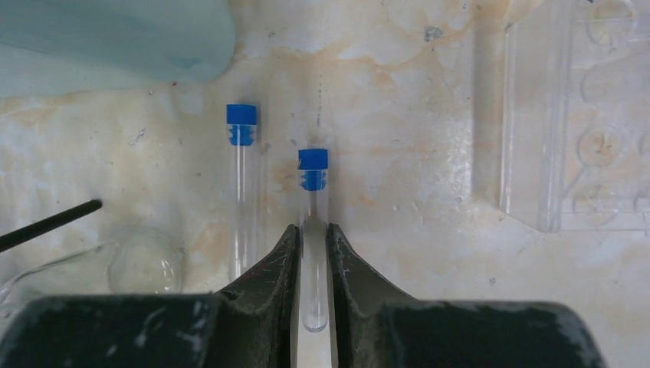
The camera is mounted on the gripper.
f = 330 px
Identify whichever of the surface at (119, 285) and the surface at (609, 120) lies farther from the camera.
That's the surface at (119, 285).
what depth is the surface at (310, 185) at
It's about 141 mm away.
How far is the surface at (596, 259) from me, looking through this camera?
Approximately 142 mm.
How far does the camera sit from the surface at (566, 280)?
The surface at (566, 280) sits about 144 mm away.
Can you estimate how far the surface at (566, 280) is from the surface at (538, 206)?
About 36 mm.
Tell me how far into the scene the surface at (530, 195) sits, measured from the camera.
About 141 mm.
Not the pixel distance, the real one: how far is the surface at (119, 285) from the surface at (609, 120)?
I'd say 232 mm.
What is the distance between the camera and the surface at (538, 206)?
I'd say 141 mm.
